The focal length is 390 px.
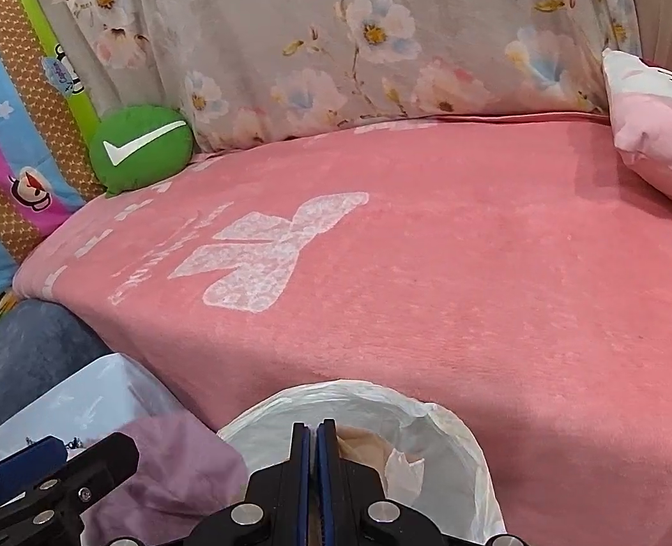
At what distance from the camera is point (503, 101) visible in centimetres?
72.9

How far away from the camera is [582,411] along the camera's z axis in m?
0.229

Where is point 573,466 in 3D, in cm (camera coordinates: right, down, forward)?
(18.2, 13.5, 23.2)

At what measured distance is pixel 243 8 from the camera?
0.807 m

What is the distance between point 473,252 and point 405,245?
8.0cm

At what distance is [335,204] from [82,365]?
672 millimetres

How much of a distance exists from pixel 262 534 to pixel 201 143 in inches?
52.01

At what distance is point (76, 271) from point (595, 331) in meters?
0.876

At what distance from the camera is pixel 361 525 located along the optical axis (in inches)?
2.78

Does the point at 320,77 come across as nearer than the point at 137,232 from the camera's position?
No

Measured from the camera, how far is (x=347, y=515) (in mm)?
74

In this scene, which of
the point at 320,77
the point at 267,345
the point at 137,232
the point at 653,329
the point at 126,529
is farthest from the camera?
the point at 320,77

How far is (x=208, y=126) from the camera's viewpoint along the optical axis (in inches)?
44.49

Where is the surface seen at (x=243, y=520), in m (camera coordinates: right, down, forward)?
(-0.019, 0.050, 0.068)

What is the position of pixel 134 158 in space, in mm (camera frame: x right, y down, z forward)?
(-630, -391, 1118)

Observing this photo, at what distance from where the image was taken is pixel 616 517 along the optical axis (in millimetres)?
218

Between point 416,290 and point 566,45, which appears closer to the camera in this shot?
point 416,290

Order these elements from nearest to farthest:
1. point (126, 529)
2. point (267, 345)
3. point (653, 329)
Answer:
point (126, 529) < point (653, 329) < point (267, 345)

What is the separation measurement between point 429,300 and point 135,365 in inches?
16.24

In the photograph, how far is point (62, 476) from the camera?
97mm

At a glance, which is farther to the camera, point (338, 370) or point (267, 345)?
point (267, 345)

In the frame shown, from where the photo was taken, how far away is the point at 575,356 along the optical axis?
0.864 ft

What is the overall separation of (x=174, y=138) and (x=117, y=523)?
1243 mm
